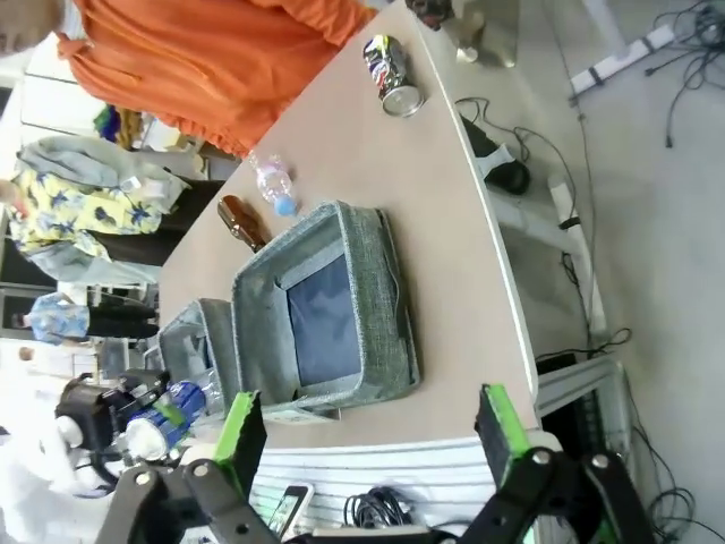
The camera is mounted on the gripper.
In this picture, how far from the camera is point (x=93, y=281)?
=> 1.41 m
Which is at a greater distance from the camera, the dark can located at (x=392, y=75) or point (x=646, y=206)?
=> Point (x=646, y=206)
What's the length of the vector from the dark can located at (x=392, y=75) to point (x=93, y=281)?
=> 1.51 m
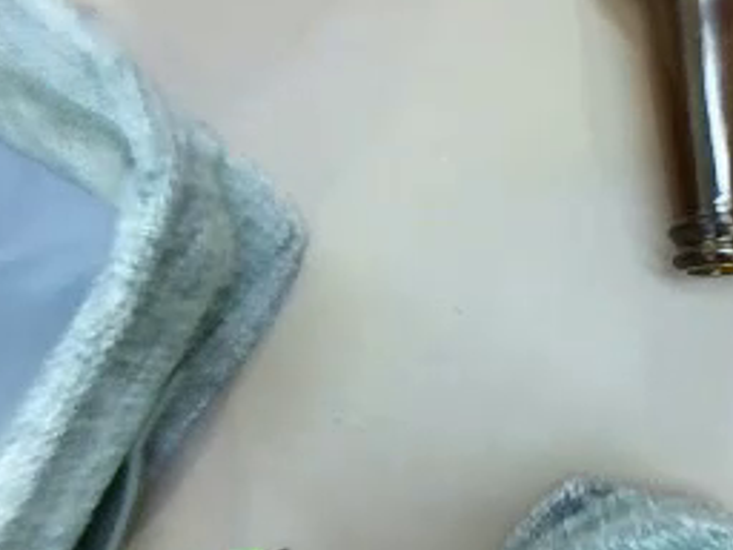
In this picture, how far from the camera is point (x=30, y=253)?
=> 0.28 m
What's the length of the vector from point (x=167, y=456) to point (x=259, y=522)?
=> 0.03 m
